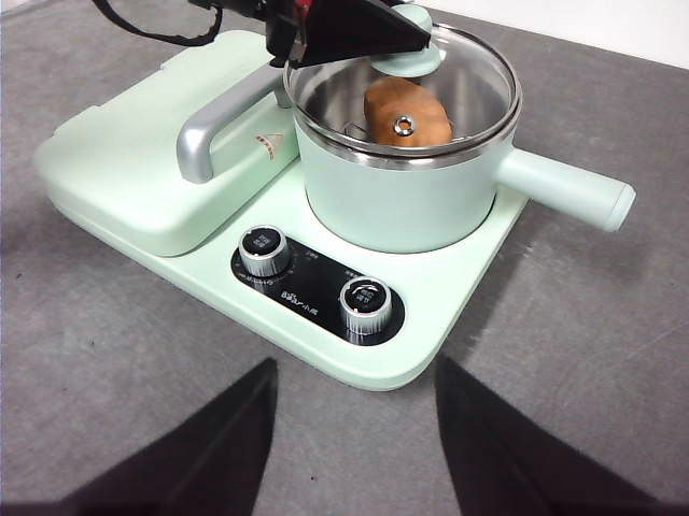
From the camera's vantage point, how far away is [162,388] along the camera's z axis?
1.152 feet

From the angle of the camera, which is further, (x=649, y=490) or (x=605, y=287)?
(x=605, y=287)

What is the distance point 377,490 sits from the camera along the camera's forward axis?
0.997 ft

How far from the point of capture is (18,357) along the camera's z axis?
1.216 ft

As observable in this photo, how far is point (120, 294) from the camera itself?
407mm

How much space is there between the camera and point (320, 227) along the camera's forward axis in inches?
14.70

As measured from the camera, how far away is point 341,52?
0.309 metres

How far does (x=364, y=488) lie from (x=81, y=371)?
224mm

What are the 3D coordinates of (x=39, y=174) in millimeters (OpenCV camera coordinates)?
(-246, -64, 382)

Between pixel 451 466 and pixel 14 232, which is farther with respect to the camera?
pixel 14 232

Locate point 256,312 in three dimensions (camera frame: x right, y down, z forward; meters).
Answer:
(-0.065, 0.038, 0.326)

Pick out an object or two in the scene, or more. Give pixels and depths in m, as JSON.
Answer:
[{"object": "steamer", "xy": [397, 199], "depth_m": 0.311}, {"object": "orange-brown potato", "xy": [407, 110], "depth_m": 0.325}]

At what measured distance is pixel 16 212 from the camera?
47.2 centimetres

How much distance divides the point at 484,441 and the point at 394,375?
215 millimetres

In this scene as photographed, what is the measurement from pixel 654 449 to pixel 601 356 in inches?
2.72

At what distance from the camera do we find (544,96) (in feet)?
1.881

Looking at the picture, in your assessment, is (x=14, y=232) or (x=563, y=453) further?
(x=14, y=232)

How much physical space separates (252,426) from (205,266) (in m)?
0.267
